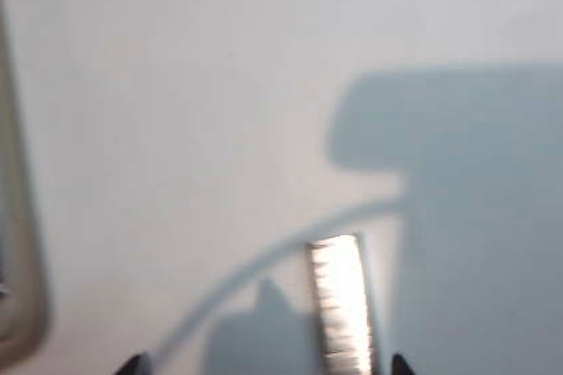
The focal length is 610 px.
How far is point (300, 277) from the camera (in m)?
0.148
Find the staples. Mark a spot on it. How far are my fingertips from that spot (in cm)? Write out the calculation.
Where the fingertips would meet: pixel (269, 369), depth: about 9.6 cm
Staples: pixel (340, 312), depth: about 14.4 cm
Forward = object depth - fingertip depth = 14.4 - 9.6 = 4.8 cm
Right of the fingertips: about 1.2 cm
Down from the fingertips: about 0.6 cm
Total distance = sqrt(forward^2 + right^2 + down^2) = sqrt(4.8^2 + 1.2^2 + 0.6^2) = 5.0 cm
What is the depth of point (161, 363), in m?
0.151
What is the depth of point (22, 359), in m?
0.157
